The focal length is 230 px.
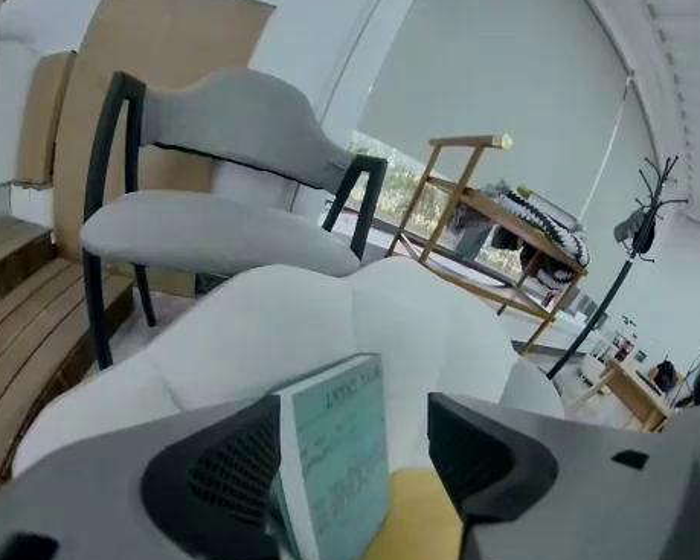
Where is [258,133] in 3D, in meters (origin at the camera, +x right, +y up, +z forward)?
(-0.243, 0.388, 0.533)

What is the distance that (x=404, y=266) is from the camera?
0.413 metres

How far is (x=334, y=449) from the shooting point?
0.178 m

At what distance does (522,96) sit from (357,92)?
0.936 m

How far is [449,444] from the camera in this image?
0.224 ft

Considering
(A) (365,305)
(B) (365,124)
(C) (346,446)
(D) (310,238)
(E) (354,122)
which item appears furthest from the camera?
(B) (365,124)

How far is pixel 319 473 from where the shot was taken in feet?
0.509

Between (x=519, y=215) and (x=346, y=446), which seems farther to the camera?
(x=519, y=215)

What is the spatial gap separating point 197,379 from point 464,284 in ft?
2.041

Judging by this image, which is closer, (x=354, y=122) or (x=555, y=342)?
(x=354, y=122)

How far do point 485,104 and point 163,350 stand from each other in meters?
1.352

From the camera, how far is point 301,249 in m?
0.335

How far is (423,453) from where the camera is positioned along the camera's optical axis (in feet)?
1.259

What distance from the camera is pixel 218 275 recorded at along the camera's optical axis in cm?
25.8

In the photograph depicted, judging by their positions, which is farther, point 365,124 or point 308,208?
point 365,124

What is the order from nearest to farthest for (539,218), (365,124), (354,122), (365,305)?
1. (365,305)
2. (539,218)
3. (354,122)
4. (365,124)

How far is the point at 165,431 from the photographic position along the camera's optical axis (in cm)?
4.8

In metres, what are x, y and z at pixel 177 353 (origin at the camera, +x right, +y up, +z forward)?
(-0.153, -0.064, 0.173)

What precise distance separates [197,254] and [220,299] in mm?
73

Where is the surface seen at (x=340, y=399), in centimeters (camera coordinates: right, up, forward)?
(-0.9, -11.2, 20.2)

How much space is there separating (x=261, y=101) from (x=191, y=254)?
1.696 ft

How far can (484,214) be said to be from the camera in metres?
0.722

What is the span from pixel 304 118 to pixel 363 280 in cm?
50.0
